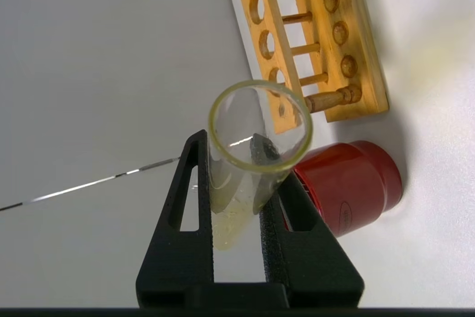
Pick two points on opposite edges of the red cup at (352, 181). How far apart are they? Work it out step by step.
True size ~ 7.2 cm
Edges: (331, 145), (376, 219)
Size in the image = sqrt((376 - 331)**2 + (219 - 145)**2) = 87 px
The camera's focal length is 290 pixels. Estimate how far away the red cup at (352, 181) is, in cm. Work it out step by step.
Distance from the camera = focal length * true size / size in the image = 290 * 7.2 / 87 = 24.0 cm
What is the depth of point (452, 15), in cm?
18.4
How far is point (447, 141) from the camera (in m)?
0.207
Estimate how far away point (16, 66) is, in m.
0.374
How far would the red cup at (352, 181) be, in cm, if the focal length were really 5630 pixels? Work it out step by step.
Distance from the camera = focal length * true size / size in the image = 5630 * 7.2 / 87 = 465.9 cm
